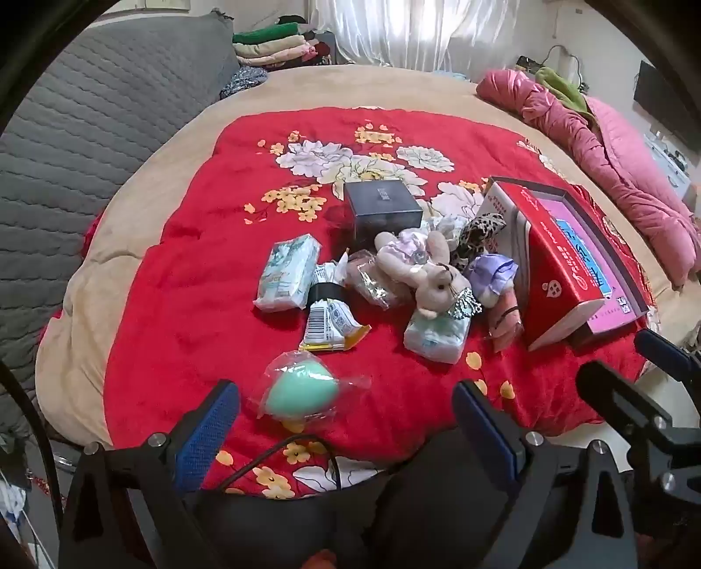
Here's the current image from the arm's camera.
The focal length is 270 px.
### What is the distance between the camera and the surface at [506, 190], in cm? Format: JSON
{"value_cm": 25.0}

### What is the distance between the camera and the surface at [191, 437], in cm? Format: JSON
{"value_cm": 6.8}

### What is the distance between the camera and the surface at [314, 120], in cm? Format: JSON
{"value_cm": 52.0}

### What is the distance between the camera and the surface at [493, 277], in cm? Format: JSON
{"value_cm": 21.7}

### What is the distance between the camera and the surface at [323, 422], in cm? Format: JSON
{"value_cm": 20.5}

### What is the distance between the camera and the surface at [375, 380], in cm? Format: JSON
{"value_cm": 22.7}

